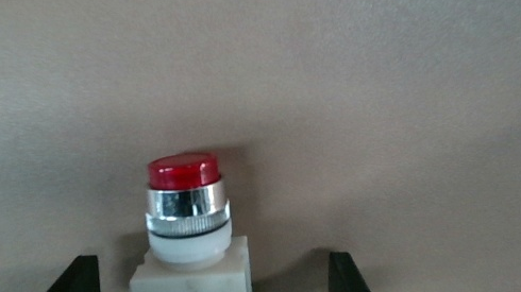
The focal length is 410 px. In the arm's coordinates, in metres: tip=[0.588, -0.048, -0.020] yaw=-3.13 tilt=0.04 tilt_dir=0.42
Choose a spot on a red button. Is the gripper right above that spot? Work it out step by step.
Red button: pixel (188, 259)
Where the gripper would land: (215, 265)
Gap right in the image ≈ -0.006 m
Gap up in the image ≈ 0.016 m
Image right, in the arm's axes = (cos(yaw), sin(yaw)) = (cos(-3.13), sin(-3.13)) = (-1.000, -0.012)
Image up, in the arm's axes = (-sin(yaw), cos(yaw)) = (0.012, -1.000)
Move = gap right × image right + gap up × image up = -0.006 × (-1.000, -0.012) + 0.016 × (0.012, -1.000) = (0.006, -0.016) m
Goal = tip + move = (0.588, -0.048) + (0.006, -0.016) = (0.594, -0.064) m
Length of the move = √(0.006² + (-0.016)²) = 0.017 m
Lined up (within 0.02 m)? 0.017 < 0.02, so yes
